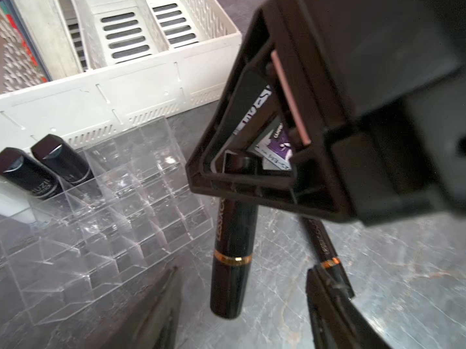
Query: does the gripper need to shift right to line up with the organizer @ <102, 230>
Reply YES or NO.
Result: NO
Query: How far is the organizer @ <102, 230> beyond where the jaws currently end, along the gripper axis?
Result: 10.4cm or so.
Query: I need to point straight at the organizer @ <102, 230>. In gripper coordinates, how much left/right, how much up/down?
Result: Move the gripper 14.5cm left and 8.0cm down.
